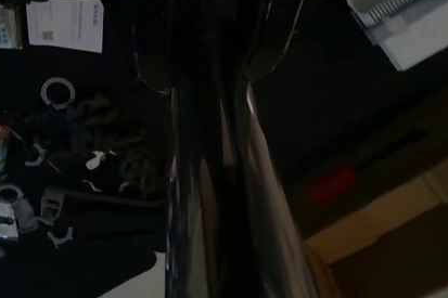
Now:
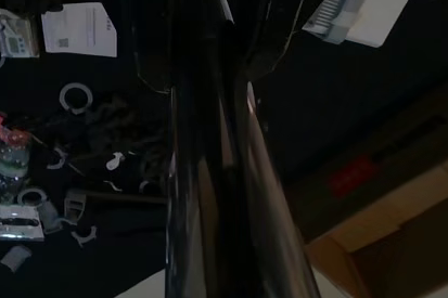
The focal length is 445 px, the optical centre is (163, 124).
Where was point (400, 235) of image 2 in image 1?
[379, 247]
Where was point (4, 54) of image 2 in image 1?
out of view
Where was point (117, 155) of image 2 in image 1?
[98, 154]
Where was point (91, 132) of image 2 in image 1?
[72, 129]
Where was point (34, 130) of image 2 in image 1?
[13, 124]
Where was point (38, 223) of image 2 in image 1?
[13, 222]
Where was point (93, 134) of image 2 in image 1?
[74, 131]
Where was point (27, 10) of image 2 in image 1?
out of view
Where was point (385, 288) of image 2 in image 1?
out of view
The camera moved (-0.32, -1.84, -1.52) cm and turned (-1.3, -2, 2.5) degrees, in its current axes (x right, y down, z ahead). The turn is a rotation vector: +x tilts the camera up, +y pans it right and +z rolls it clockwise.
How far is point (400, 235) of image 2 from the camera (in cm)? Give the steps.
Same point in image 1: (379, 247)
Lens distortion: small
Corrected for the turn = (379, 247) rotated by (1.3, 2, -2.5) degrees = (402, 228)
Parallax in y = 228 - 235 = -7 px, too small to triangulate
Estimated depth ~ 97.9 cm
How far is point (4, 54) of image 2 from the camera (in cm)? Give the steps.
Same point in image 1: out of view, so can't triangulate
Estimated depth ~ 78.4 cm
